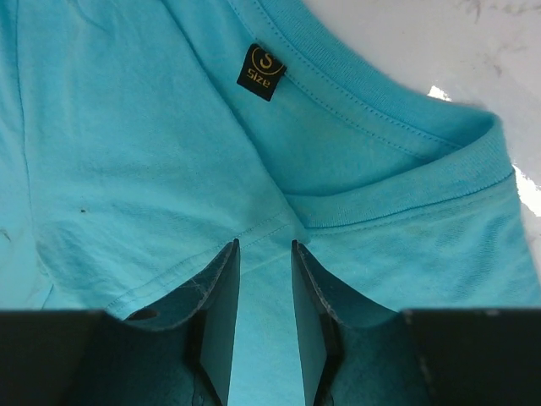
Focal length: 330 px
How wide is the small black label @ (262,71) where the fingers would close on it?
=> 1.5 centimeters.
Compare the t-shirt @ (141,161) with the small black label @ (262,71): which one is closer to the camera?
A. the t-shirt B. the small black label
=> B
